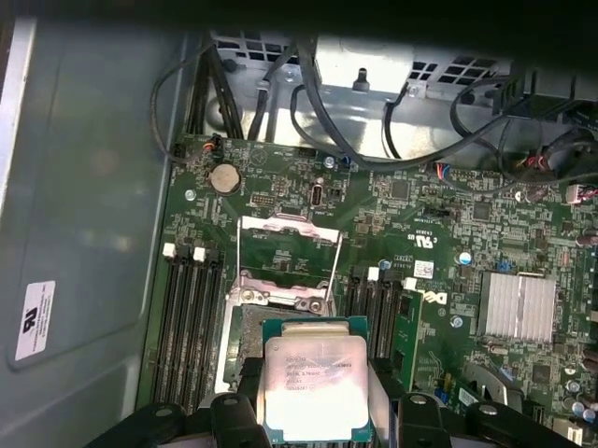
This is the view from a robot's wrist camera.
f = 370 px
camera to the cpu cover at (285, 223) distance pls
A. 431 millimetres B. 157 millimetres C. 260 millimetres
C. 260 millimetres
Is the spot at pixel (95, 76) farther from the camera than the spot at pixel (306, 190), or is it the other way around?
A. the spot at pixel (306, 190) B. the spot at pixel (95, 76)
A. the spot at pixel (306, 190)
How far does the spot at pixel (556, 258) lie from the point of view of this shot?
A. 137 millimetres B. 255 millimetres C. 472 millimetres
B. 255 millimetres
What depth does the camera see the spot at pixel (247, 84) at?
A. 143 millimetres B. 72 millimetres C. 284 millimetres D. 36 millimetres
C. 284 millimetres
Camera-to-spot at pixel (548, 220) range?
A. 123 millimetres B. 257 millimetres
B. 257 millimetres
